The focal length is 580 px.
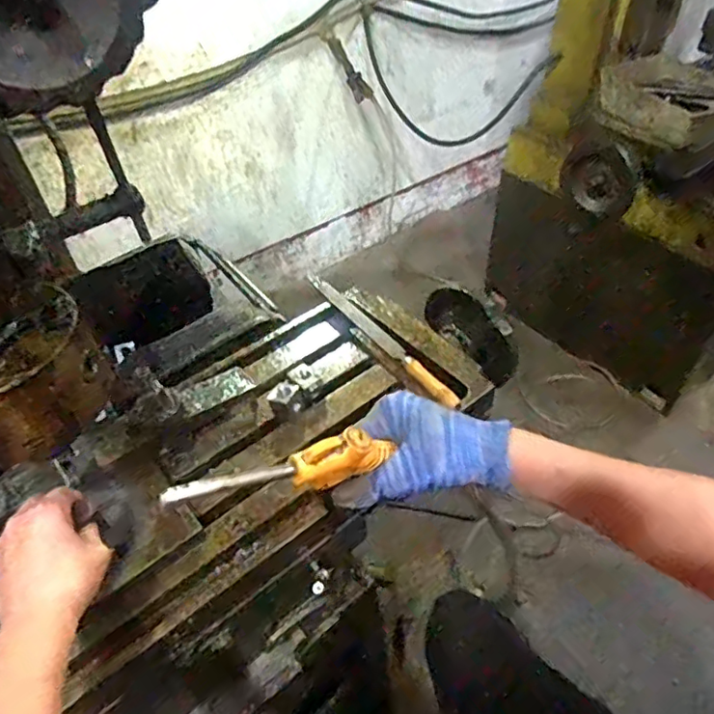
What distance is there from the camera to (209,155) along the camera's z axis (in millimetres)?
1692

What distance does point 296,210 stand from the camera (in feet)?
6.604

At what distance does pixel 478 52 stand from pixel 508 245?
0.782m

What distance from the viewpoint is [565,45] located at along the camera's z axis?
4.909 feet

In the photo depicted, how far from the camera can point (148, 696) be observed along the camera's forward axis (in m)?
0.548

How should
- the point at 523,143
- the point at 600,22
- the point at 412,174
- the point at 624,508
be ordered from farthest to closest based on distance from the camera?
the point at 412,174 > the point at 523,143 > the point at 600,22 > the point at 624,508

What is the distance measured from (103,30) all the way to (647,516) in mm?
407

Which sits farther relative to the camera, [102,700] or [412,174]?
[412,174]

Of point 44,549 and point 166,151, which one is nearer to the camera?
point 44,549

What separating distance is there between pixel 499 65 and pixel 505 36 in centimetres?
9.8

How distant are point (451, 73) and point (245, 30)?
847 mm

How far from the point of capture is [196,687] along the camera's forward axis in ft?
1.874

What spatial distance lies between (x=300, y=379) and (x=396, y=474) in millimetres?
270

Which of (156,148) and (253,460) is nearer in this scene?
(253,460)

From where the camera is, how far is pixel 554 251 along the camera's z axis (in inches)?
69.42

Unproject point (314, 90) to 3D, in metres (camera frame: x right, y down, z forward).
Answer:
(-0.130, -0.812, 1.783)

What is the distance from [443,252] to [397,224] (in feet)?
0.799

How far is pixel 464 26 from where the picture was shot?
2.024m

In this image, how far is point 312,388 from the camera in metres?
0.617

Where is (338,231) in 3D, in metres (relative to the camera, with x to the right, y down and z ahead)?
(-0.070, -0.475, 2.194)

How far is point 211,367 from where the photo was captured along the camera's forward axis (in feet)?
2.190

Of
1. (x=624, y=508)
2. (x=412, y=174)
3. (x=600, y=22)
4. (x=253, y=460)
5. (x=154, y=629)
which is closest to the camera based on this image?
(x=624, y=508)

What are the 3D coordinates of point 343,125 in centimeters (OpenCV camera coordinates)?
(-4.2, -75.7, 191.3)
